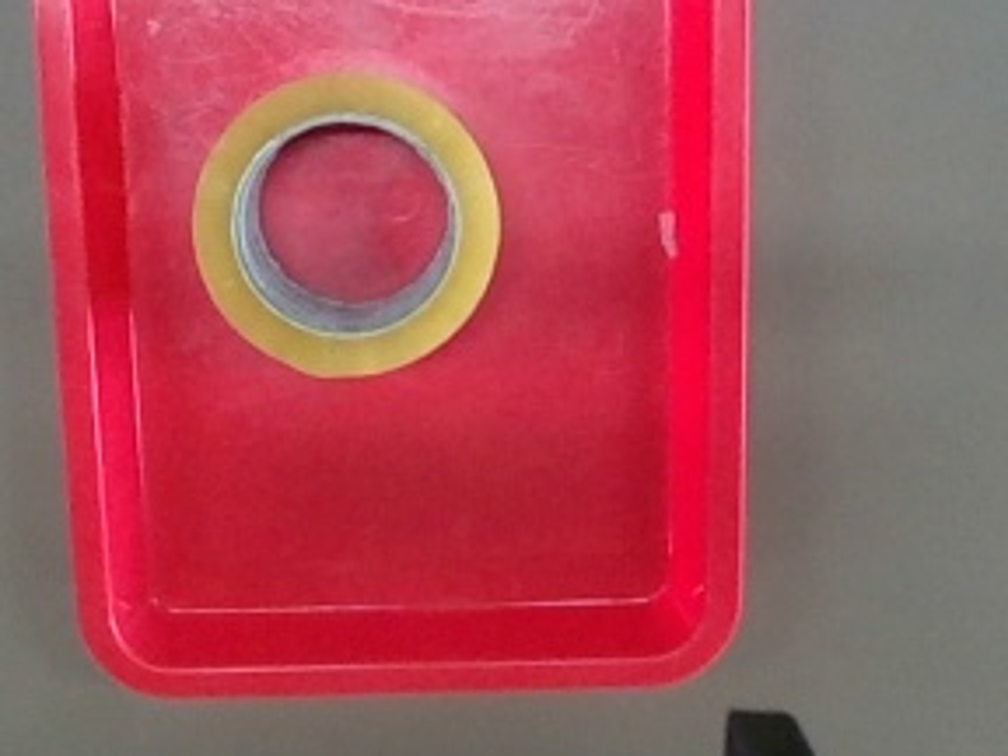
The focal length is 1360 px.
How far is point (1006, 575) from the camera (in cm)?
56.5
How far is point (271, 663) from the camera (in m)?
0.546
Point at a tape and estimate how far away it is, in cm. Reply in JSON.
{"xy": [218, 236], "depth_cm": 49.5}
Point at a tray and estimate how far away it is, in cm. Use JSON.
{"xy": [596, 460], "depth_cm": 55.7}
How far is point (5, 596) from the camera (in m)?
0.569
